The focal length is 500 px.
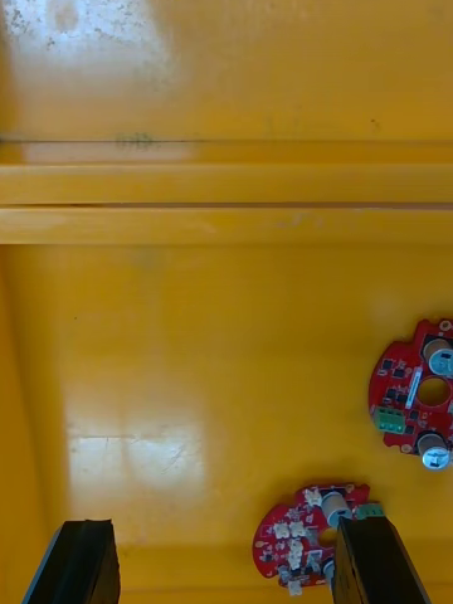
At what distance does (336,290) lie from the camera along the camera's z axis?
0.277 meters

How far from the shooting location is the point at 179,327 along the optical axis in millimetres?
283

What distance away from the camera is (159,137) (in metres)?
0.248

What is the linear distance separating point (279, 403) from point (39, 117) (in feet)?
0.680

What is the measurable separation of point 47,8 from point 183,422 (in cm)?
23.2

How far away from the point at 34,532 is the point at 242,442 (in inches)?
5.74

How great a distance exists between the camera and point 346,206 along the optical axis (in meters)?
0.197

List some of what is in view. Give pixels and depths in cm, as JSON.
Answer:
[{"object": "yellow bin", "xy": [190, 351], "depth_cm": 28.9}]

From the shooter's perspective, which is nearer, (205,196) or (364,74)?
(205,196)

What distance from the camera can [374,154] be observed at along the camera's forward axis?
24.3 centimetres

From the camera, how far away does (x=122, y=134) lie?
0.247 meters

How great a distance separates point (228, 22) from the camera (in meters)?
0.230

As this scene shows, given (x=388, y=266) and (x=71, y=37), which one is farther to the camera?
(x=388, y=266)

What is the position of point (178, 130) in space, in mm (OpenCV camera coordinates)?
(-24, -86, 247)

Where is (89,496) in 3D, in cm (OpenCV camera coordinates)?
(-9.0, 12.8, 32.6)

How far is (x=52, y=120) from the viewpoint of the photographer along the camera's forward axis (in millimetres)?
246

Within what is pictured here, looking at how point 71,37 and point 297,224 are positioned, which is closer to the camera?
point 297,224

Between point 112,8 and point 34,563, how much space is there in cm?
32.6
